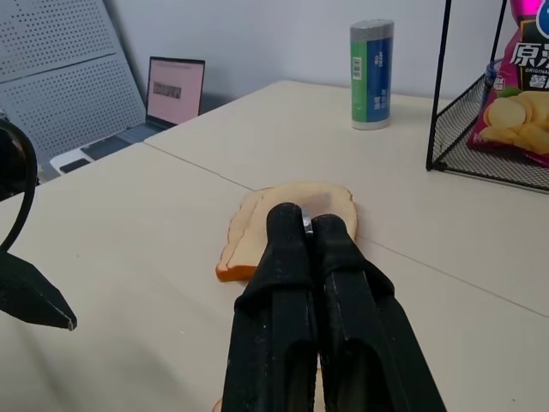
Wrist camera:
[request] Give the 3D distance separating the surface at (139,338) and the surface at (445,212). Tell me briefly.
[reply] Around 0.304 metres, point to point.
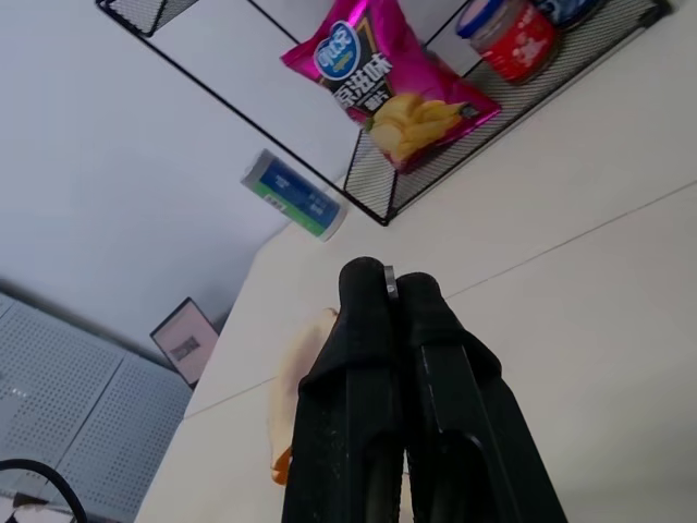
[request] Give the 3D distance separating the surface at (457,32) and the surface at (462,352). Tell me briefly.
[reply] Around 0.399 metres, point to point.
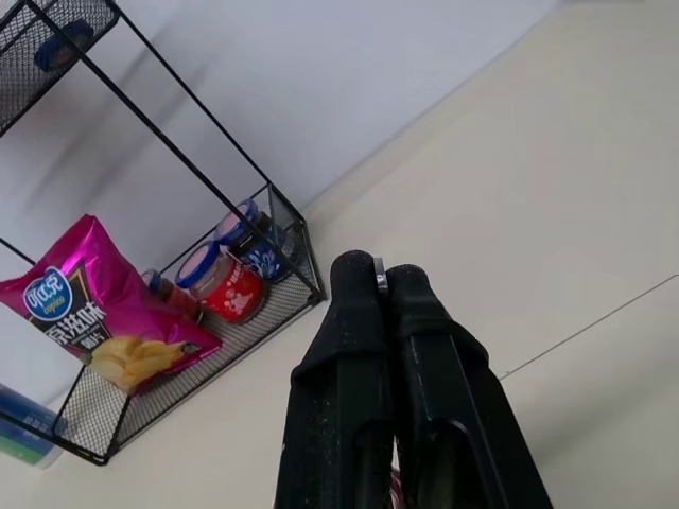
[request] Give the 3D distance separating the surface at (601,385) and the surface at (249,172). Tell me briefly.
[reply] Around 0.445 metres, point to point.
